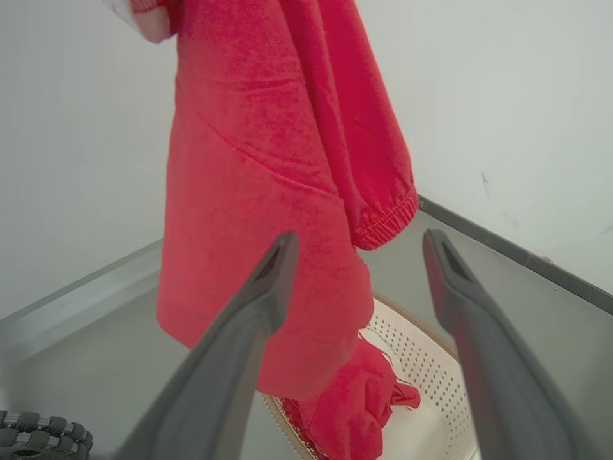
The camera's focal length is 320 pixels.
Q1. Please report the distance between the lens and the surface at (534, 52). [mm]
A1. ~533 mm

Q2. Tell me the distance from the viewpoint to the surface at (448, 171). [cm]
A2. ~79.4 cm

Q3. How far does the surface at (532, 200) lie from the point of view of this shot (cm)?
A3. ~65.0 cm

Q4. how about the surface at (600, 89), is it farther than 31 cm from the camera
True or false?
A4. True

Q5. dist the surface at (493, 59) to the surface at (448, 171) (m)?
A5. ~0.271 m

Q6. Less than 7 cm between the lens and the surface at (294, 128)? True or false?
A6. False

